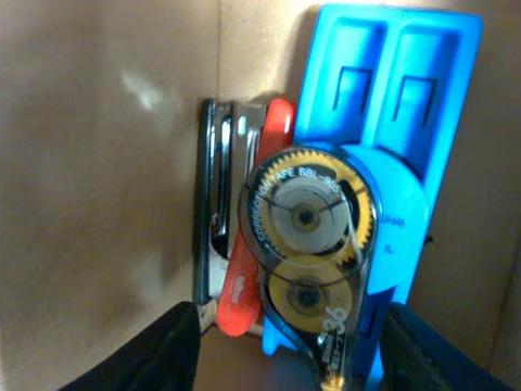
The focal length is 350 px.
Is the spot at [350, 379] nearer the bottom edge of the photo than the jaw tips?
Yes.

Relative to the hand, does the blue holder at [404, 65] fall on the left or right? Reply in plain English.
From the hand's current position, the blue holder at [404, 65] is to the right.

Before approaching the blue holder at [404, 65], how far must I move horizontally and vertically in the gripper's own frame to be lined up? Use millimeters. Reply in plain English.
Aligning the claw with the blue holder at [404, 65] in the gripper frame takes 40 millimeters to the right and 60 millimeters up.

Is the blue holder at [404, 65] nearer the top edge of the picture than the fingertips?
Yes.

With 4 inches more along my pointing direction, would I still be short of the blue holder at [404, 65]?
No.

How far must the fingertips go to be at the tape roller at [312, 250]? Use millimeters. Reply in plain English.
The straight-line distance between the gripper tips and the tape roller at [312, 250] is 26 millimeters.

